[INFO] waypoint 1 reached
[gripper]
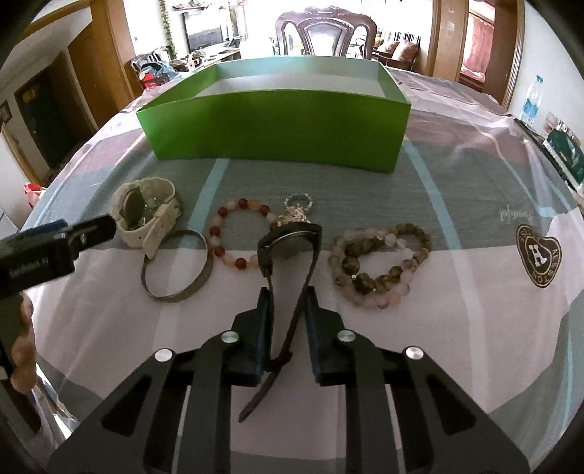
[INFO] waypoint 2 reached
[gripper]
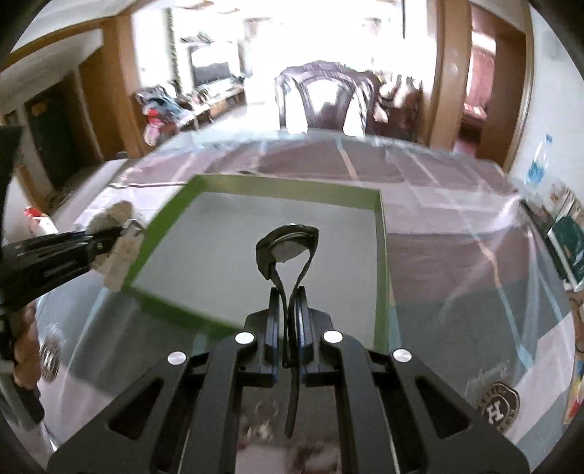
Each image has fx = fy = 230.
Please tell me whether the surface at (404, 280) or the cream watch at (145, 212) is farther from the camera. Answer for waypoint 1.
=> The cream watch at (145, 212).
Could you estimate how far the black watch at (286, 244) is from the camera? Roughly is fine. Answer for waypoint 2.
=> 5 in.
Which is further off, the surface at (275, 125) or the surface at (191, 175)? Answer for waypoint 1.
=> The surface at (191, 175).
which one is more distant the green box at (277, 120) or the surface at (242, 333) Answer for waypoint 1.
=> The green box at (277, 120).
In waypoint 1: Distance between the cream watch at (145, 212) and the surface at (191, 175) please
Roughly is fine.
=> 3 in.
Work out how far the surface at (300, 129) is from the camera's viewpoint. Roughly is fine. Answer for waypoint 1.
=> 7 in.
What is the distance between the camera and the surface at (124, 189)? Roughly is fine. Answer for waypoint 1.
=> 6 in.
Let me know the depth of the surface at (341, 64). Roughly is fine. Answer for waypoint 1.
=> 10 in.
